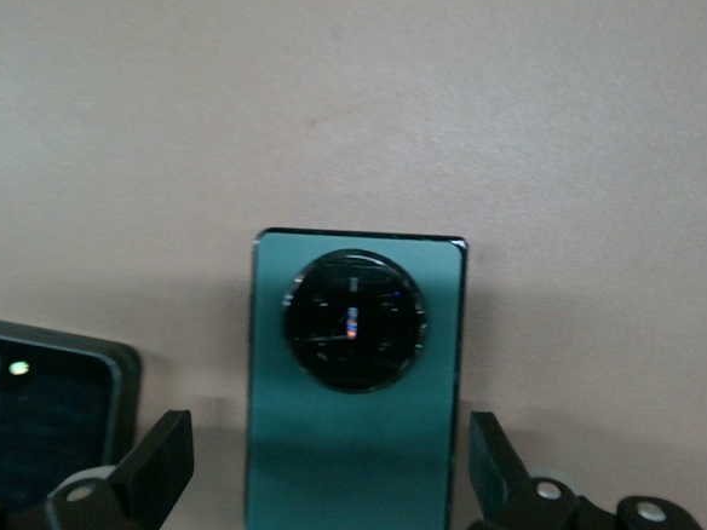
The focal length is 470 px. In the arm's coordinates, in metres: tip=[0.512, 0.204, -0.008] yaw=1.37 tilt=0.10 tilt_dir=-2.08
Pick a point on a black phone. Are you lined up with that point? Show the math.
Black phone: pixel (55, 396)
Going straight down, the gripper lands at: (331, 422)
Gap right in the image ≈ -0.096 m
Gap up in the image ≈ 0.011 m
Image right, in the arm's axes = (cos(yaw), sin(yaw)) = (cos(1.37), sin(1.37)) = (0.199, 0.980)
Image up, in the arm's axes = (-sin(yaw), cos(yaw)) = (-0.980, 0.199)
Move = gap right * image right + gap up * image up = -0.096 * (0.199, 0.980) + 0.011 * (-0.980, 0.199) = (-0.030, -0.092) m
Target = tip + move = (0.512, 0.204) + (-0.030, -0.092) = (0.482, 0.112) m
Distance to move = sqrt((-0.030)^2 + (-0.092)^2) = 0.097 m
Lined up (within 0.02 m)? 0.097 >= 0.02, so no
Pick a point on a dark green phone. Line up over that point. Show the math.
Dark green phone: pixel (358, 311)
Going straight down, the gripper lands at: (331, 422)
Gap right in the image ≈ 0.012 m
Gap up in the image ≈ 0.041 m
Image right, in the arm's axes = (cos(yaw), sin(yaw)) = (cos(1.37), sin(1.37)) = (0.199, 0.980)
Image up, in the arm's axes = (-sin(yaw), cos(yaw)) = (-0.980, 0.199)
Move = gap right * image right + gap up * image up = 0.012 * (0.199, 0.980) + 0.041 * (-0.980, 0.199) = (-0.038, 0.020) m
Target = tip + move = (0.512, 0.204) + (-0.038, 0.020) = (0.474, 0.224) m
Distance to move = sqrt((-0.038)^2 + 0.020^2) = 0.043 m
Lined up to begin with (within 0.02 m)? 0.043 >= 0.02, so no
